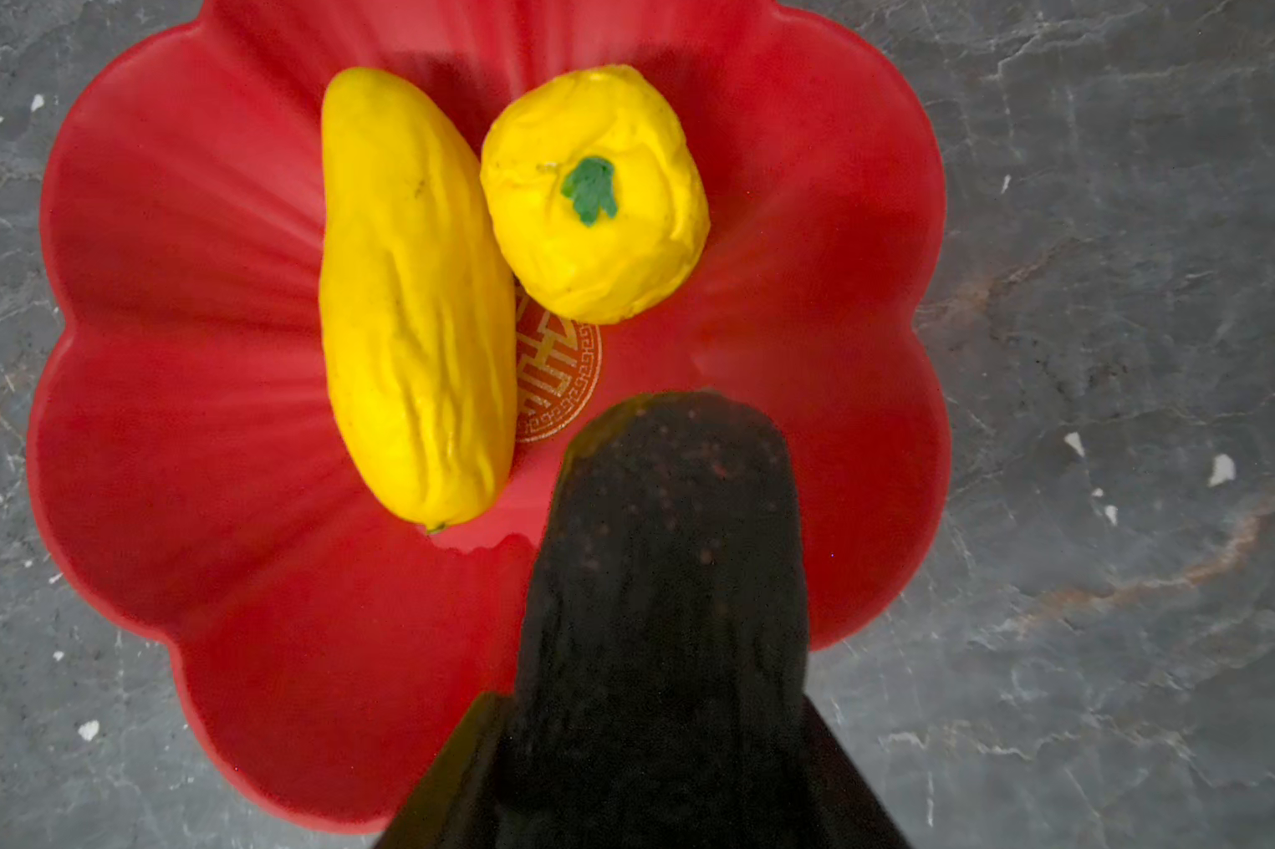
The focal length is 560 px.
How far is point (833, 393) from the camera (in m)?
0.161
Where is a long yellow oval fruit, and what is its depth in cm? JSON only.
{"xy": [415, 283], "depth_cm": 14.9}
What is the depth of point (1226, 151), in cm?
19.5
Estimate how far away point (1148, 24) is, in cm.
19.8
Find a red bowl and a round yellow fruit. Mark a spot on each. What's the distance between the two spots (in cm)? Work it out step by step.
Red bowl: at (337, 628), depth: about 17.5 cm
Round yellow fruit: at (588, 169), depth: about 13.5 cm
Difference in the image plane: about 14.5 cm
Depth difference = 17.5 - 13.5 = 4.0 cm
Total distance = sqrt(difference in the image plane^2 + depth difference^2) = sqrt(14.5^2 + 4.0^2) = 15.0 cm
